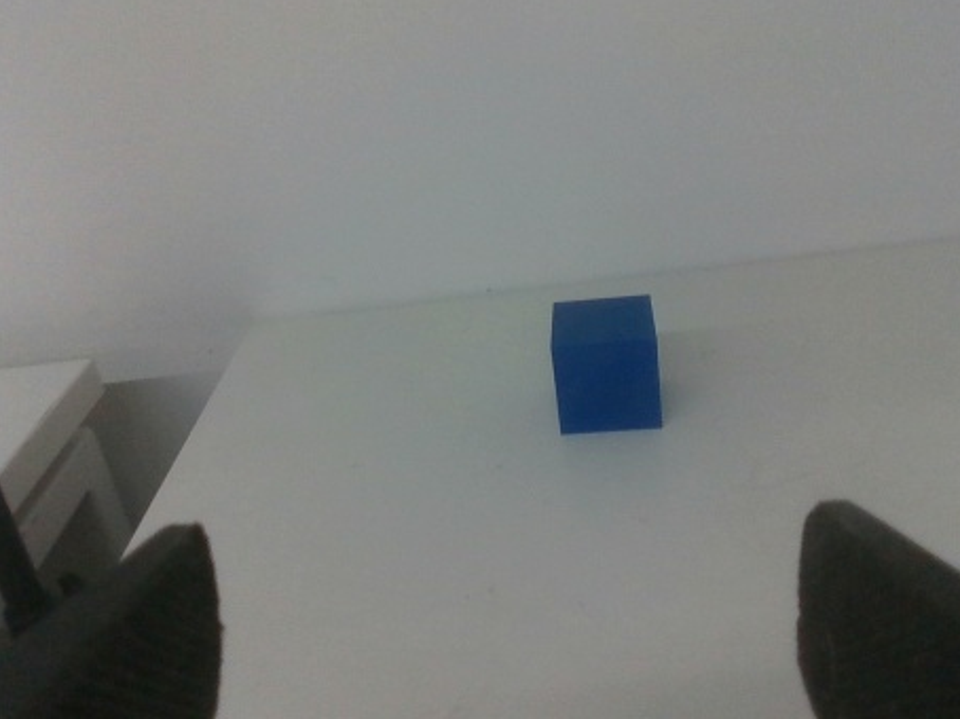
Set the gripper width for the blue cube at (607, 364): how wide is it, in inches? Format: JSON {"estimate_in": 1.9}
